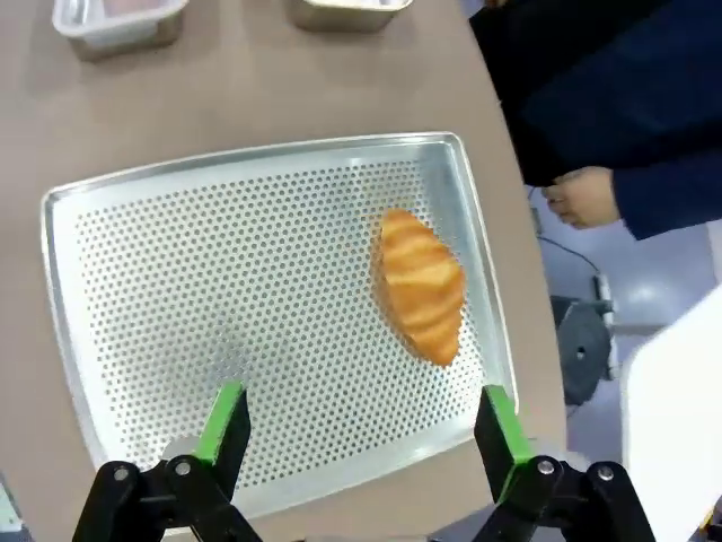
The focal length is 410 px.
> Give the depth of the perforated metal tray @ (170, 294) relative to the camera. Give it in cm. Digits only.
30.7
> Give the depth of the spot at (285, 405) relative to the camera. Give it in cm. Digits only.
33.0
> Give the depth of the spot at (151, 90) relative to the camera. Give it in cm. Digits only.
31.3
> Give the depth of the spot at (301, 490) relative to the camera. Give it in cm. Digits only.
32.5
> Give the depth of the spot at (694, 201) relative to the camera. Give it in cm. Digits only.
36.8
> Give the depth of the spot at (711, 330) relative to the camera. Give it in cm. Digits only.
60.7
